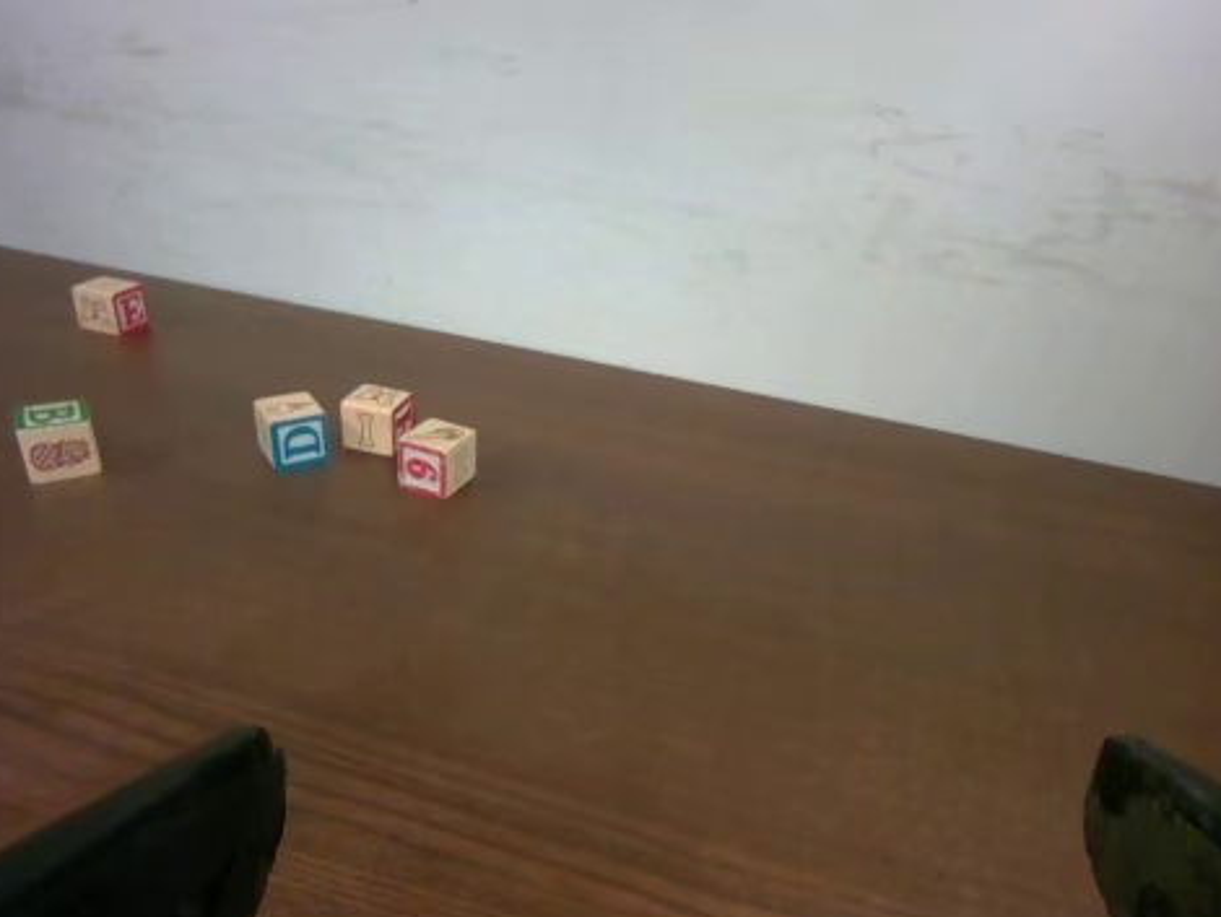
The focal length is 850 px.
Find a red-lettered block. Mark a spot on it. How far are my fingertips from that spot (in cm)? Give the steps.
Where the fingertips would meet: pixel (679, 774), depth ≈ 9.5 cm
Red-lettered block: pixel (437, 445), depth ≈ 44.7 cm
Ahead = object depth - fingertip depth = 44.7 - 9.5 = 35.2 cm
Right of the fingertips ≈ -12.9 cm
Down from the fingertips ≈ -4.5 cm
Total distance = √(ahead² + right² + down²) = √(35.2² + (-12.9)² + (-4.5)²) = 37.8 cm
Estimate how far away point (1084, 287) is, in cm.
56.2
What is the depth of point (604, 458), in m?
0.52
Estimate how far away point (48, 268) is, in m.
0.67
